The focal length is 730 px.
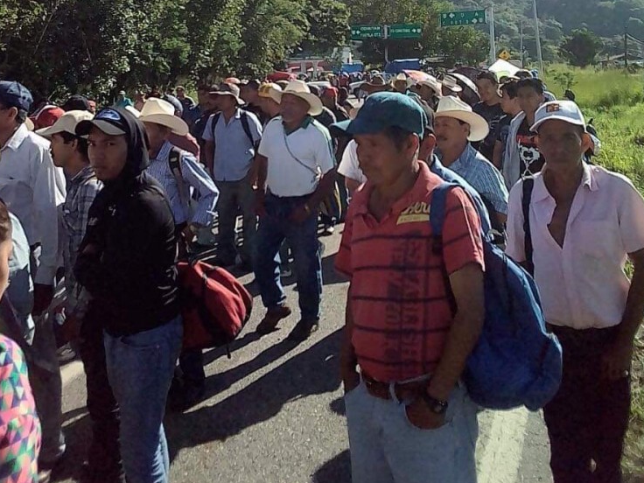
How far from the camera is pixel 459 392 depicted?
2249mm

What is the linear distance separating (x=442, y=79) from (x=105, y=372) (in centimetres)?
870

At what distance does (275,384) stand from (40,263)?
1795 millimetres

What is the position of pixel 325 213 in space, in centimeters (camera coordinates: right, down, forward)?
(3, -32, 829)

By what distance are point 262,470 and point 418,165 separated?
2.13 metres

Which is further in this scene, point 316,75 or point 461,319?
point 316,75

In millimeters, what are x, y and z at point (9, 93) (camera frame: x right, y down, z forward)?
(-1618, -767, 3771)

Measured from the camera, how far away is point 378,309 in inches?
88.4

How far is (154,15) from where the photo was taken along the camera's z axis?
663 inches

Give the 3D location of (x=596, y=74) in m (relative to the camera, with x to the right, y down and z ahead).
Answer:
(12.80, -7.78, 34.30)

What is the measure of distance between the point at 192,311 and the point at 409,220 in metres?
1.36

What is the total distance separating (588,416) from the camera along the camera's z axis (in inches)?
117

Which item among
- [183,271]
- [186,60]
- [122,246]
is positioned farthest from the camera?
[186,60]

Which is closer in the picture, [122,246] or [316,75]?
[122,246]

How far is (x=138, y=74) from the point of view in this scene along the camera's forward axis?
17066 mm

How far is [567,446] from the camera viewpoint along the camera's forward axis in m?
3.03

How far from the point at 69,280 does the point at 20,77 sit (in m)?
11.2

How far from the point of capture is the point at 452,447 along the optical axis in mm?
2225

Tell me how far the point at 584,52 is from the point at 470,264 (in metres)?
83.9

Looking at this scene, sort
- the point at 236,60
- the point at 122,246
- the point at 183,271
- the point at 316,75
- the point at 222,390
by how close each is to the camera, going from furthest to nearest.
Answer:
1. the point at 316,75
2. the point at 236,60
3. the point at 222,390
4. the point at 183,271
5. the point at 122,246

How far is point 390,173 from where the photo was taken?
2266 mm

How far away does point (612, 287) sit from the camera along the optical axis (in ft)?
9.26

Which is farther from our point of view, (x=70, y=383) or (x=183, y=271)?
(x=70, y=383)
